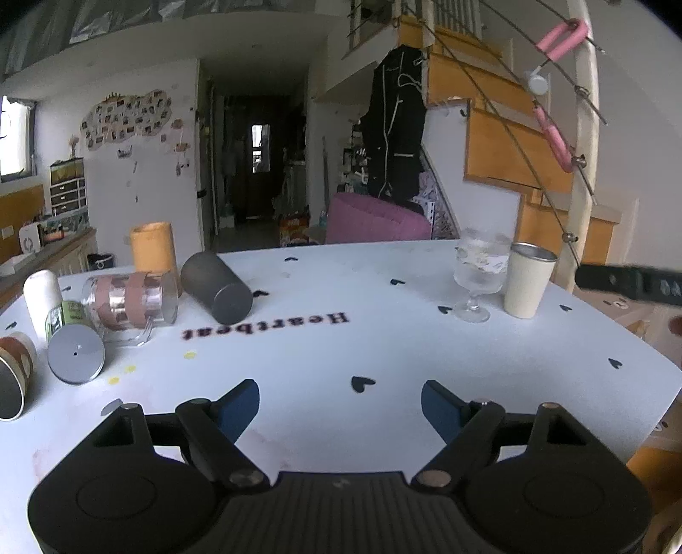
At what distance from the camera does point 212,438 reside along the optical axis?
7.5 centimetres

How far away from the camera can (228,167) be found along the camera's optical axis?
367.9 centimetres

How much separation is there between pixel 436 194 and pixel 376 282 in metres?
0.632

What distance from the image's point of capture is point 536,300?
0.408 m

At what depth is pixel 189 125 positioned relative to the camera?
6.942 feet

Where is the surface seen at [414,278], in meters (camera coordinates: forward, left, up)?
(0.548, -0.130, 0.058)

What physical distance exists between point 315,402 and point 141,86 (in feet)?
9.837

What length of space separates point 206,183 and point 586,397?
338.8cm

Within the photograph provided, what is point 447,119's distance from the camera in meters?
0.804

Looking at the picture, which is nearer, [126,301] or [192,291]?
[126,301]

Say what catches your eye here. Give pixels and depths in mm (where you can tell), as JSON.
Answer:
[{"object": "white bottle", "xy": [41, 294]}, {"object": "dark grey cup", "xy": [216, 286], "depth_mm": 364}, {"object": "white table", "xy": [384, 341], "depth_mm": 367}, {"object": "brown cup", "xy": [13, 375]}, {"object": "orange cylinder", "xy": [154, 252], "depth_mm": 393}]

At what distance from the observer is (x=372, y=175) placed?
50.96 inches

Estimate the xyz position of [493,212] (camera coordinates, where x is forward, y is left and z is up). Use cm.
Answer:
(73.0, -39.4, 25.4)

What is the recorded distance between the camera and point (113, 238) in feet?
7.554

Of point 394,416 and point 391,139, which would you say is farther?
point 391,139

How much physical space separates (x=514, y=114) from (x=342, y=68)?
1.300 meters

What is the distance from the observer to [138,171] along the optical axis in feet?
6.996

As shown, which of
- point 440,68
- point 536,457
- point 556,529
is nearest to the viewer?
point 556,529
